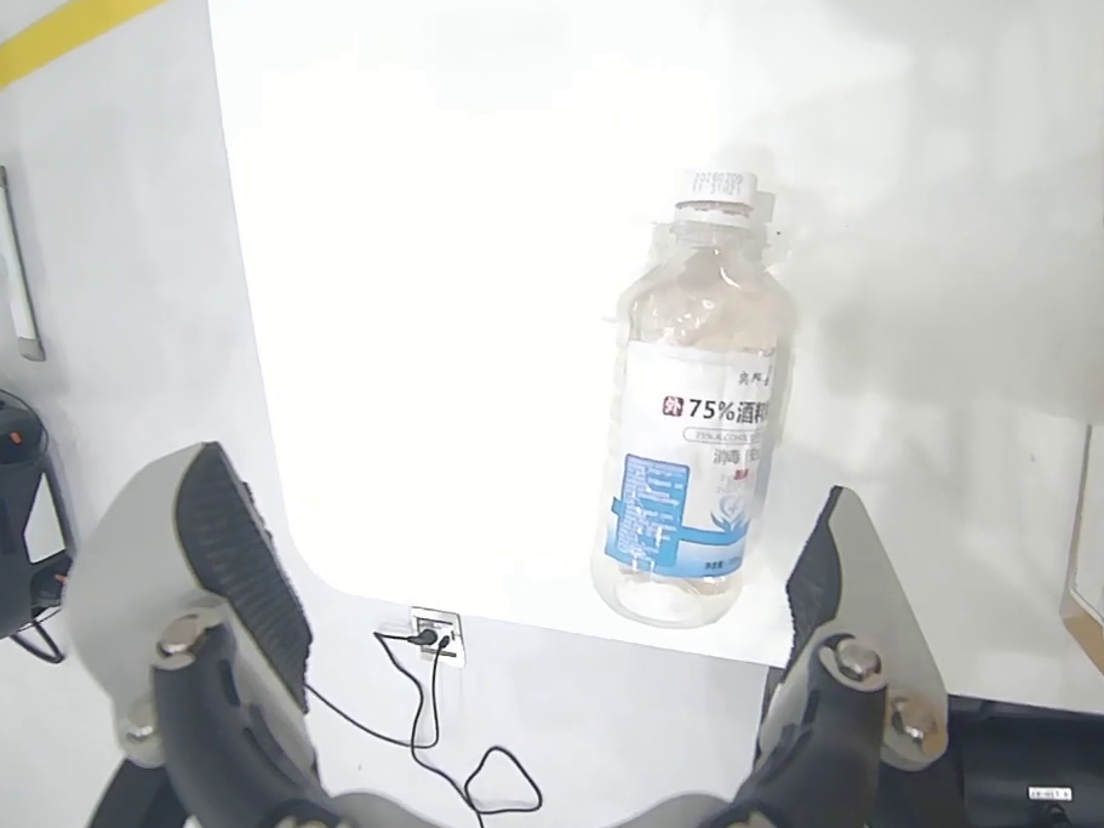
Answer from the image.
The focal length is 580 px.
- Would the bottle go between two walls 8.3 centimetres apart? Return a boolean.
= True
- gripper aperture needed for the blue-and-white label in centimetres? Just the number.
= 5.2
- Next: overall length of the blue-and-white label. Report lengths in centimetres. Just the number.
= 8.7
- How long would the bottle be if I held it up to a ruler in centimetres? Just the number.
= 17.6
